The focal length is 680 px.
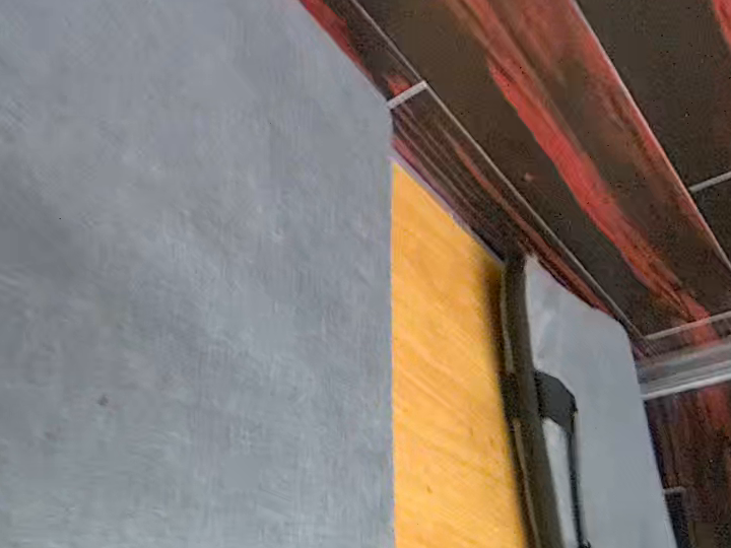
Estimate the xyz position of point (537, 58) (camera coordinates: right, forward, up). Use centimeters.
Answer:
(11.6, 52.4, 13.9)

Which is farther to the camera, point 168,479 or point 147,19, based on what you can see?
point 147,19

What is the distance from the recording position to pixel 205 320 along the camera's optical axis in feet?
0.852

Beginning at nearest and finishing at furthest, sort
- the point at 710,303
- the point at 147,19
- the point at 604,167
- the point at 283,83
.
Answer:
the point at 147,19 → the point at 283,83 → the point at 604,167 → the point at 710,303

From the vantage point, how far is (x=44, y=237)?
211 mm

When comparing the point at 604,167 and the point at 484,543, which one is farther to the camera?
the point at 604,167

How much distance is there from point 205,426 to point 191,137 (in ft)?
0.381

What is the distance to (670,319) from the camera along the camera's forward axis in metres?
0.799

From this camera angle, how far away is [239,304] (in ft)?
0.917

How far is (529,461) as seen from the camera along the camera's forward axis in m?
0.523

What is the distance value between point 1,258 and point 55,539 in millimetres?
81

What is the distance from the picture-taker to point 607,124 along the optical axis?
577mm

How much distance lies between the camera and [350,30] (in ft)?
1.635

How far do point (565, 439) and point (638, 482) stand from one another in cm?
15.7

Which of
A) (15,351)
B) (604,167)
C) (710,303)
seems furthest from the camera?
(710,303)

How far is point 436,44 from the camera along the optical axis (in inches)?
20.15

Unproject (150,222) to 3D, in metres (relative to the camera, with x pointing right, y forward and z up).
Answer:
(-0.082, 0.252, 0.018)

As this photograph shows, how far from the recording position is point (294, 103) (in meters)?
0.376

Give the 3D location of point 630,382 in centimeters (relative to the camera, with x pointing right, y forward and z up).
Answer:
(26.1, 72.9, -10.6)

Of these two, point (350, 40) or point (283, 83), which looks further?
point (350, 40)

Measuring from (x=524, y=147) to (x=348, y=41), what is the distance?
17.4cm

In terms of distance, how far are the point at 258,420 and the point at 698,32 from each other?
16.18 inches

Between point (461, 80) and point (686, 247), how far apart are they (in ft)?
0.992
